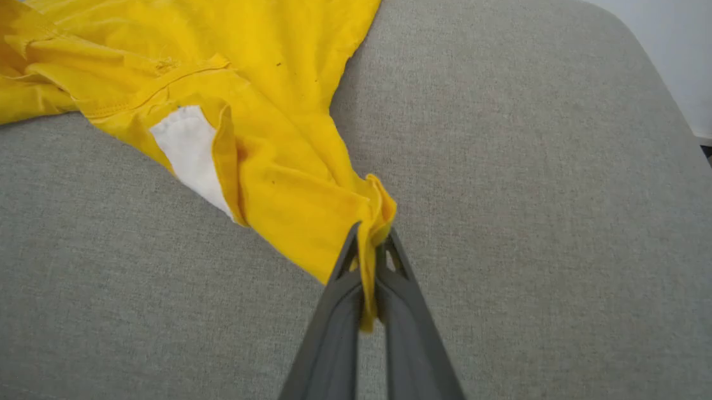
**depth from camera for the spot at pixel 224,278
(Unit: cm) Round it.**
About 19 cm from the camera.

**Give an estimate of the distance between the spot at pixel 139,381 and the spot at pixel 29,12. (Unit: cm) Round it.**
Looks like 31 cm.

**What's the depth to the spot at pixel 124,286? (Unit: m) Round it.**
Around 0.19 m.

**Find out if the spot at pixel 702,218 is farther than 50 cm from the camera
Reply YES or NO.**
NO.

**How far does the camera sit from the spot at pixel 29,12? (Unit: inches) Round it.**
10 in.

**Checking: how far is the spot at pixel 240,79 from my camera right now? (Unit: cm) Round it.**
I'd estimate 22 cm.

